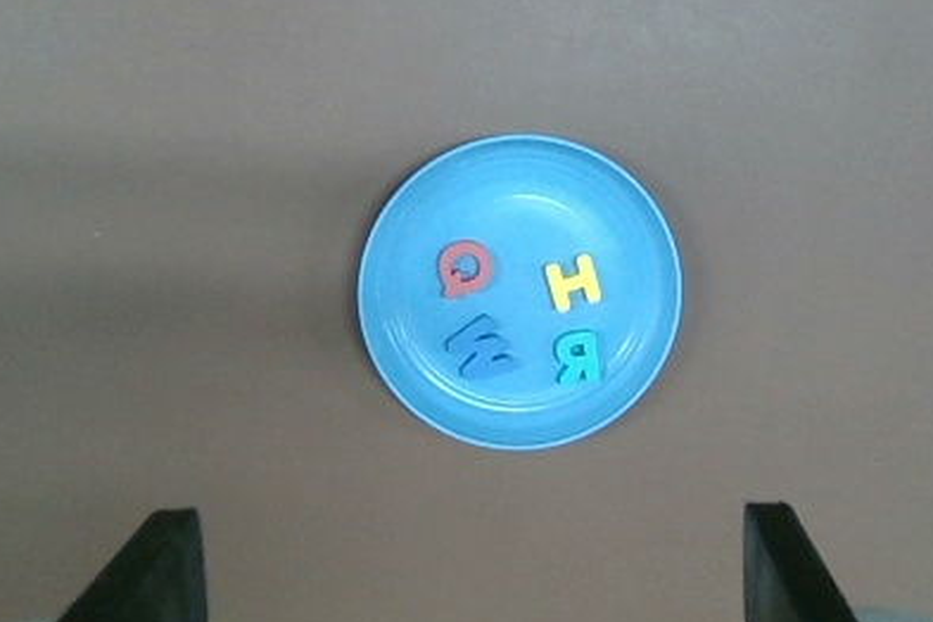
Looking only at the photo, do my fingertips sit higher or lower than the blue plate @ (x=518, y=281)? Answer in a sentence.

In the photo, the fingertips appear lower than the blue plate @ (x=518, y=281).

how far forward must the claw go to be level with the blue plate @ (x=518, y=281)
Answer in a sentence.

Looking down the gripper's axis, the fingertips are behind the blue plate @ (x=518, y=281) by 40.8 cm.

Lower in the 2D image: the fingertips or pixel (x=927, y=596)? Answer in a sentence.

Pixel (x=927, y=596) is lower in the 2D image.

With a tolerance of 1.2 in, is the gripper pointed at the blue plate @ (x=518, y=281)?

Nope.

